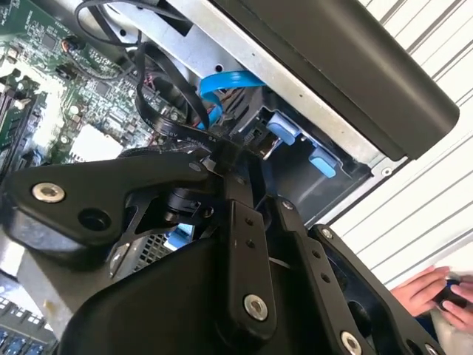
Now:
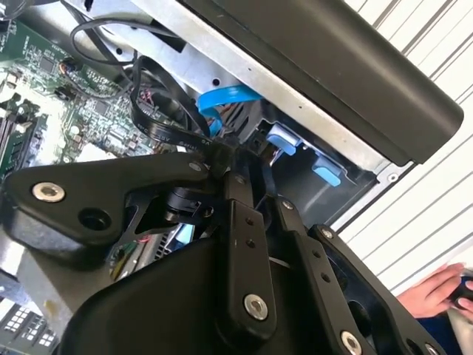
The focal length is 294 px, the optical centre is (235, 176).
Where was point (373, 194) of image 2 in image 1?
[367, 187]
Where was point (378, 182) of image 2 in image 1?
[372, 175]
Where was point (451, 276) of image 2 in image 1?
[436, 279]
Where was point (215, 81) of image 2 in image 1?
[218, 68]
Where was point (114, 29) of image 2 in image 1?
[119, 8]
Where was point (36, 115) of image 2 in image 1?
[35, 92]
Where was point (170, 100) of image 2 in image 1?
[171, 85]
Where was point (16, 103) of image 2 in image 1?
[16, 79]
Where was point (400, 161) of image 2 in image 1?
[395, 156]
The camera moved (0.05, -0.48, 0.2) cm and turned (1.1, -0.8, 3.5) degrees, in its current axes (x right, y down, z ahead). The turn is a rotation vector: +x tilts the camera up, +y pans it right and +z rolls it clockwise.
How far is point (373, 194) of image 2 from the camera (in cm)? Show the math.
Same point in image 1: (367, 187)
Lens distortion: small
Corrected for the turn = (367, 187) rotated by (-1.1, 0.8, -3.5) degrees = (373, 184)
Shift in y = 184 − 194 = -10 px
Pixels from centre = 184 − 176 = 8 px
Depth = (focal length × move down − pixels from centre × move ahead) ÷ shift = (294 × (-0.48) − 8 × 0.2) ÷ (-10) = (-141.12 − 1.6) ÷ (-10) = -142.72 ÷ (-10) = 14.3 cm
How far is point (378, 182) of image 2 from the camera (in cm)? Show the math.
Same point in image 1: (372, 175)
Lens distortion: small
Corrected for the turn = (372, 175) rotated by (-1.1, 0.8, -3.5) degrees = (377, 172)
Shift in y = 172 − 182 = -10 px
Pixels from centre = 172 − 176 = -4 px
Depth = (focal length × move down − pixels from centre × move ahead) ÷ shift = (294 × (-0.48) − (-4) × 0.2) ÷ (-10) = (-141.12 − (-0.8)) ÷ (-10) = -140.32 ÷ (-10) = 14.0 cm
